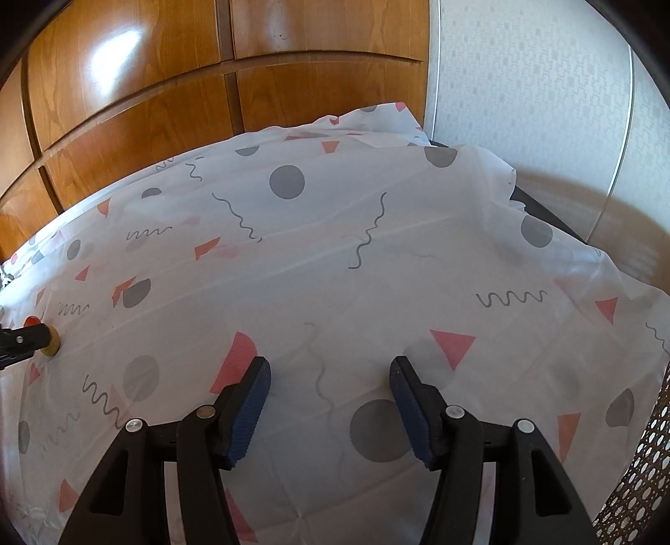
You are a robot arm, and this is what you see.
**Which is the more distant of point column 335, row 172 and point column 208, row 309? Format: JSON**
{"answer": "point column 335, row 172"}

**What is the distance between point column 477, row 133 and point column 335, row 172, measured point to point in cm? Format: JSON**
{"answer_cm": 36.8}

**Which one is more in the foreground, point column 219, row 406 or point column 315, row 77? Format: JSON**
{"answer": "point column 219, row 406"}

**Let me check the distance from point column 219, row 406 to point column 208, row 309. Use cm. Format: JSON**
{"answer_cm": 8.6}

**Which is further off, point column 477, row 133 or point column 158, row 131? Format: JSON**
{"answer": "point column 477, row 133"}

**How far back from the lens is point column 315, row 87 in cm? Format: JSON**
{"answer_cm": 33.8}

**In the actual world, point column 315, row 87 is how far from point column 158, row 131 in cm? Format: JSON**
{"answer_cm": 27.3}

